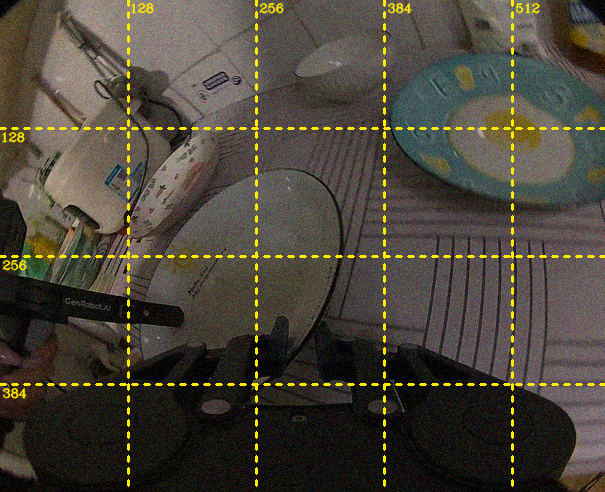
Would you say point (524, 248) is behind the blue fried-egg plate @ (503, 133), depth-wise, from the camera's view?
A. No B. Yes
A
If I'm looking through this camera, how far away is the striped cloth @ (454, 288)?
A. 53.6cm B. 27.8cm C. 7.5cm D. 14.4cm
D
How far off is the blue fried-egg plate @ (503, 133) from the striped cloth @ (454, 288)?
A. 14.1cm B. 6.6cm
A
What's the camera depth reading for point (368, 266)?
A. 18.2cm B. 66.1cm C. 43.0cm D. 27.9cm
A
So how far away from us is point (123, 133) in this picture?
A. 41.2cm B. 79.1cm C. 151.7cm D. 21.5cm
A
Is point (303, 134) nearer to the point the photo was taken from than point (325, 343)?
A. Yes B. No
B
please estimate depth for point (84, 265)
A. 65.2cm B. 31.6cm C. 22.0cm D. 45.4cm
D
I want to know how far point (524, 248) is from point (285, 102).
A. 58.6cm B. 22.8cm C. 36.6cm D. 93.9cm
C
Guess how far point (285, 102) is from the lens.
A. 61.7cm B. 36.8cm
B
